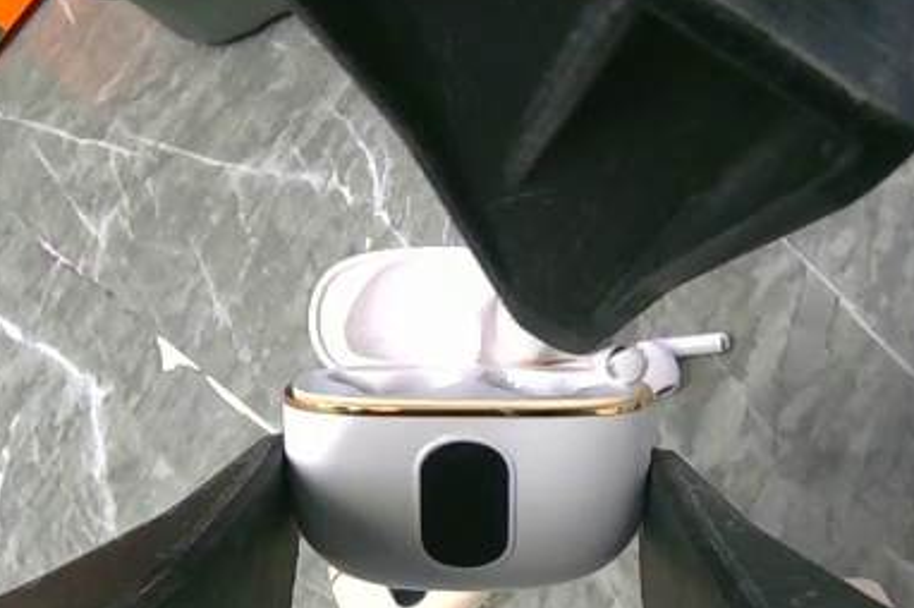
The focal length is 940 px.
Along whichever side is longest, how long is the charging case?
about 2.0 inches
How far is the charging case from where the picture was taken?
about 5.0 inches
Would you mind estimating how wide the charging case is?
about 1.3 inches
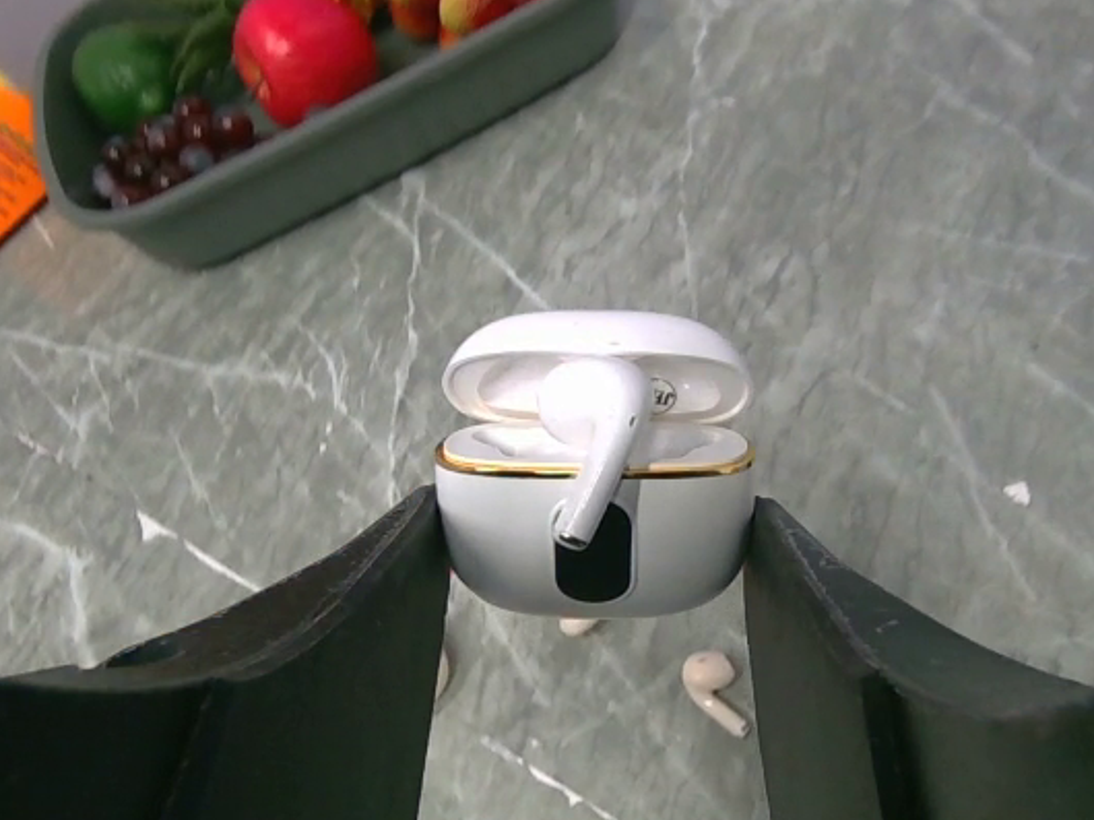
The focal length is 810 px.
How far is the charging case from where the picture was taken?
about 5.1 inches
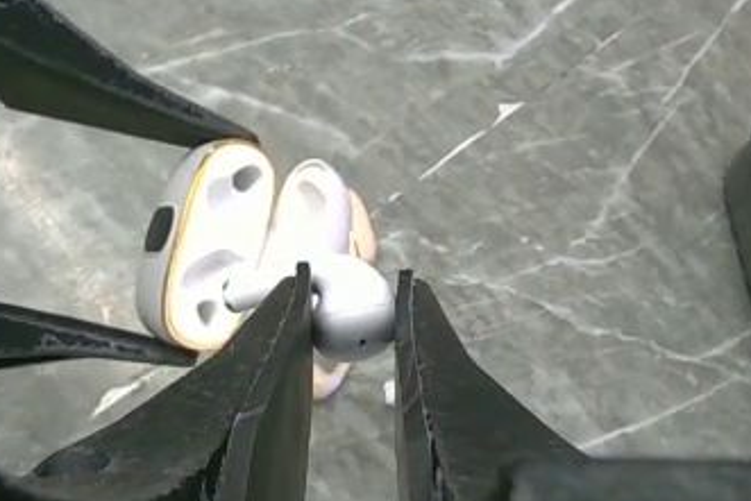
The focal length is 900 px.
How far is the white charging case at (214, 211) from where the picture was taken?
about 8.7 inches
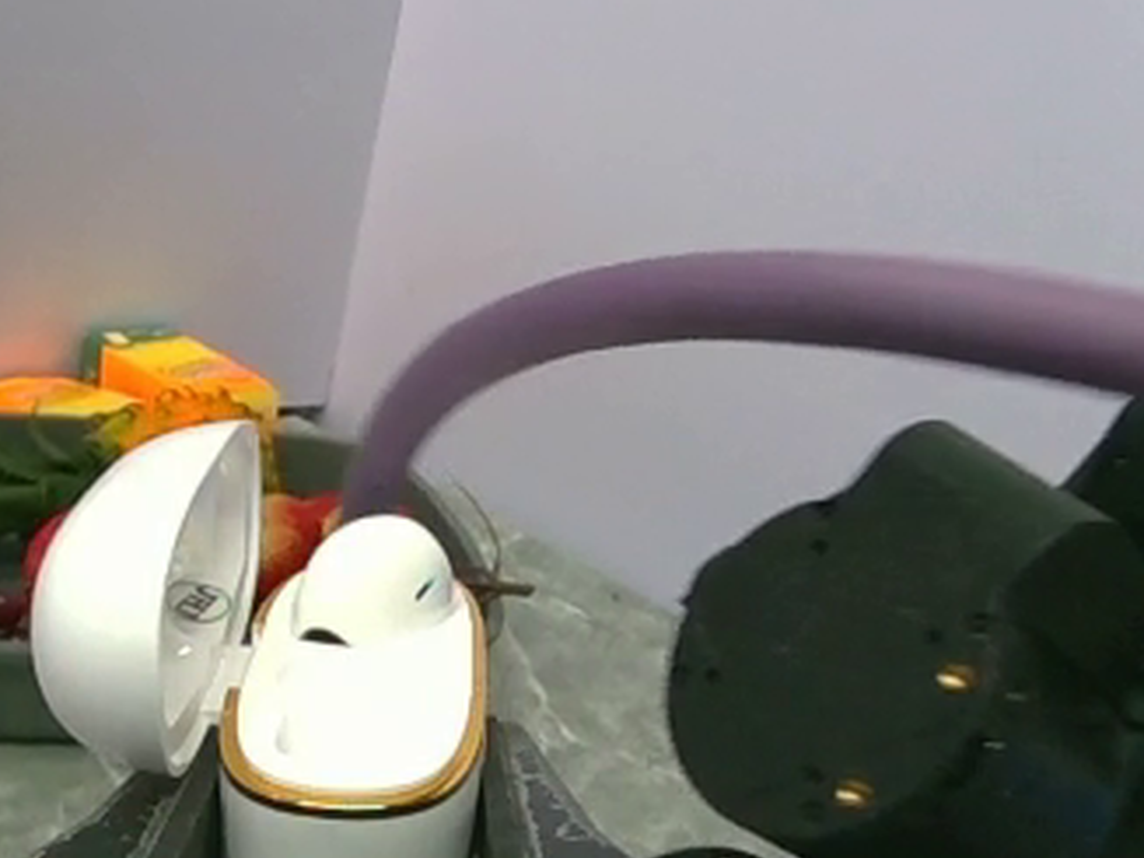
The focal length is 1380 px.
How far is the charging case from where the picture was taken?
about 4.5 inches
